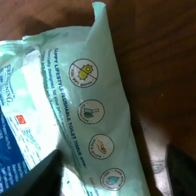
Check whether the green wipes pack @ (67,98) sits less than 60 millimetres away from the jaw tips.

yep

